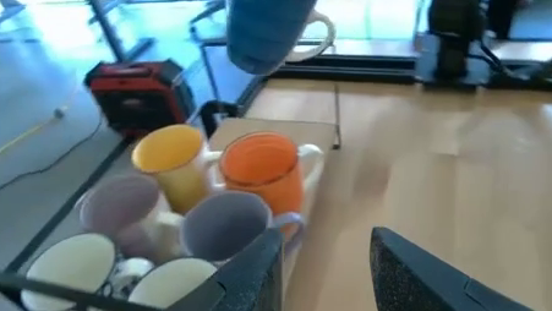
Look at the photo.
in the photo, does the blue mug at (x=273, y=11) have to go down or up to get to the handle at (x=307, y=149)?
Options: up | down
down

Can you tell me which way the gripper should slide sideways to line up with the blue mug at (x=273, y=11)?
Options: left | right
left

Hey, if I nudge the gripper 70 cm forward, are the fingertips going to end up past the blue mug at (x=273, y=11)?
Options: No | Yes
Yes

